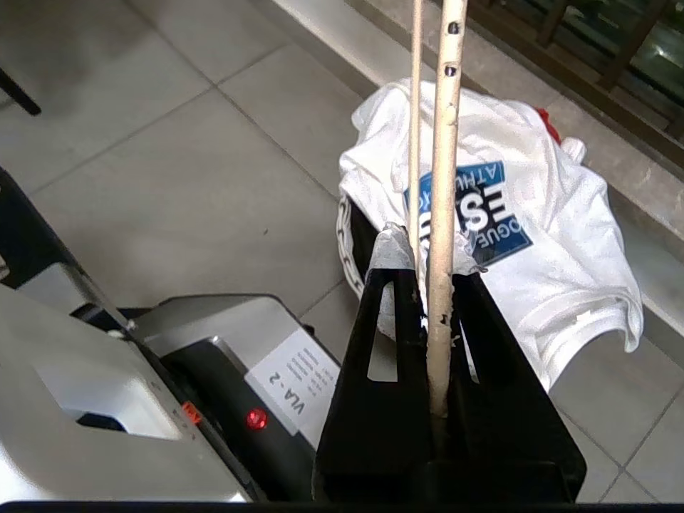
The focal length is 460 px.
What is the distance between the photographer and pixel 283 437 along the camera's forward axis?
588 millimetres

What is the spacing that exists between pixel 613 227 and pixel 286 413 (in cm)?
48.3

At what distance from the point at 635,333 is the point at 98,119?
1.18 m

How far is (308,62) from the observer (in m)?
1.19

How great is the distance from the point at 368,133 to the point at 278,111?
0.56m

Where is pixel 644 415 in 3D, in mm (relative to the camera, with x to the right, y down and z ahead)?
(557, 293, 804)

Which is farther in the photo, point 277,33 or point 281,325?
point 277,33

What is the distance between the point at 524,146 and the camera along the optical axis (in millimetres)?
573

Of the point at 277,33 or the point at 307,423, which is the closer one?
the point at 307,423

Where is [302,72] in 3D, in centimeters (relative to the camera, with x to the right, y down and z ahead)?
(-9.7, -46.4, 118.1)

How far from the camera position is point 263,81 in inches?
46.21

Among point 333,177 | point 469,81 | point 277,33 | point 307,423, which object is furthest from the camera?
point 277,33

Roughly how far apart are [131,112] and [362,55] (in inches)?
22.25

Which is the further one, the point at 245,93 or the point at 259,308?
the point at 245,93

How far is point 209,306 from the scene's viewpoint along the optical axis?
0.66 meters

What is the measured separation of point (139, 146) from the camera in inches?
43.55

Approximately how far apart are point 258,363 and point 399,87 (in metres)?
0.41

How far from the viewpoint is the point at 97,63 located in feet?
3.98

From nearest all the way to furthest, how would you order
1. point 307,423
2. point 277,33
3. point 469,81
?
point 307,423
point 469,81
point 277,33

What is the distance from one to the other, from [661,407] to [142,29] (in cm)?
148.7

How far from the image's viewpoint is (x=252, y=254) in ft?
3.21

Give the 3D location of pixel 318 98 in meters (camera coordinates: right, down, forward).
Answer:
(-0.054, -0.386, 1.143)

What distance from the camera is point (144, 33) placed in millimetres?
1254
